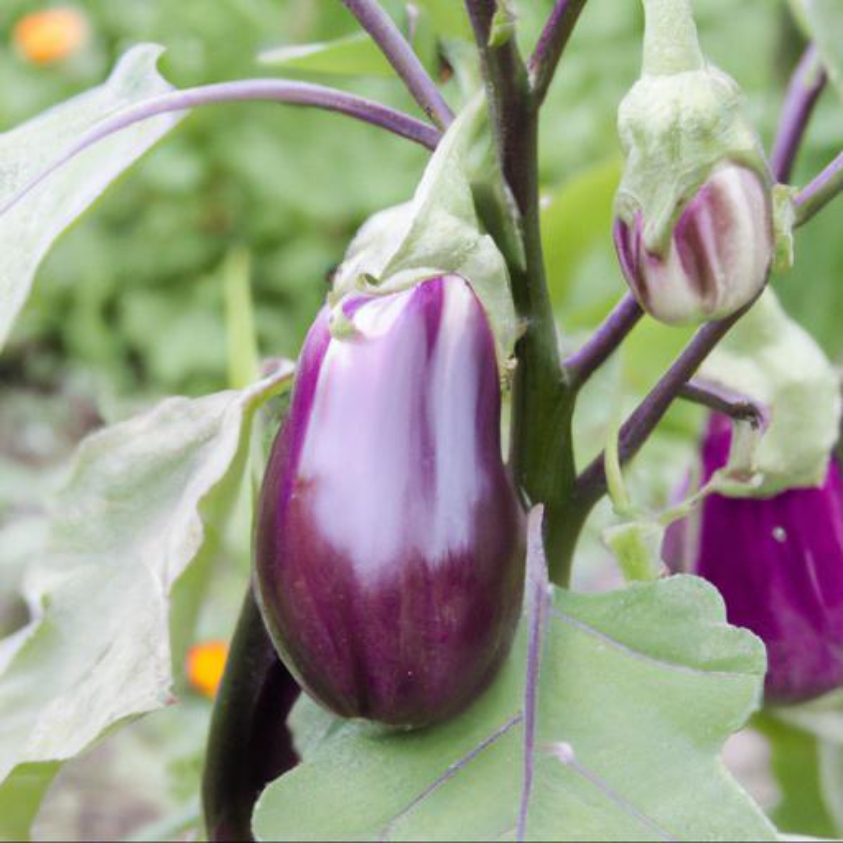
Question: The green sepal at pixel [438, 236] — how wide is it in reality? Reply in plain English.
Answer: Around 44 mm, I'd say.

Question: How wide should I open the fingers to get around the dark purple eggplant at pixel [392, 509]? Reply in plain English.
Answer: That'd be about 74 mm.

